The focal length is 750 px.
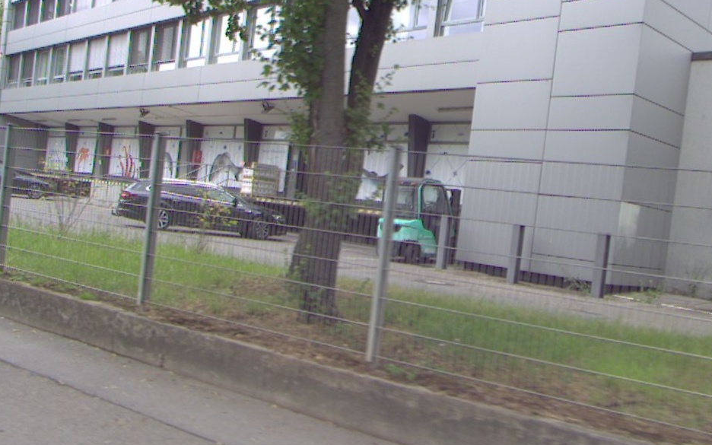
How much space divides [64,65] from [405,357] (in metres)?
41.3

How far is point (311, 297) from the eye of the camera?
20.3 feet

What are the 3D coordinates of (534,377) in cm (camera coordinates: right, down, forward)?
(124, 103, 506)

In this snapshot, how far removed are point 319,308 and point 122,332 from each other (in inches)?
71.1

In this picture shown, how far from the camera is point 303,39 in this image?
6180mm

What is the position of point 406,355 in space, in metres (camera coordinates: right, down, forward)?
(0.38, 0.94, 5.48)

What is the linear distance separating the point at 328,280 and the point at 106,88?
33.6 m

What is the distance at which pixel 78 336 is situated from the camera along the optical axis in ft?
23.1

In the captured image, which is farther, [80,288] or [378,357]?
[80,288]

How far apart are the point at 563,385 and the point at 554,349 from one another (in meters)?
0.94

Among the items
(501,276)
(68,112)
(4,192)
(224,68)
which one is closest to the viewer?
(4,192)

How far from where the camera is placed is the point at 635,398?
16.0ft

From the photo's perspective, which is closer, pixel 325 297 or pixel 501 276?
pixel 325 297

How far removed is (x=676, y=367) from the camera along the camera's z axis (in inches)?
222

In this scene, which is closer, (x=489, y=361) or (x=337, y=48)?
(x=489, y=361)

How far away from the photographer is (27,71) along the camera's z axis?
155 ft

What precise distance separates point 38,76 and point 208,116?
17543mm

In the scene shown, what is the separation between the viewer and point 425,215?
63.9ft

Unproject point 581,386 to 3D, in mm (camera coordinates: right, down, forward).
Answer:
(1487, 1039, 4788)

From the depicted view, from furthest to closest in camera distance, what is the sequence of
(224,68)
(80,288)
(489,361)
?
(224,68), (80,288), (489,361)

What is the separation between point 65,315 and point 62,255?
5.81ft

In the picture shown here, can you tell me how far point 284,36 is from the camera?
6.25 m

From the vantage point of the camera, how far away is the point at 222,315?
258 inches
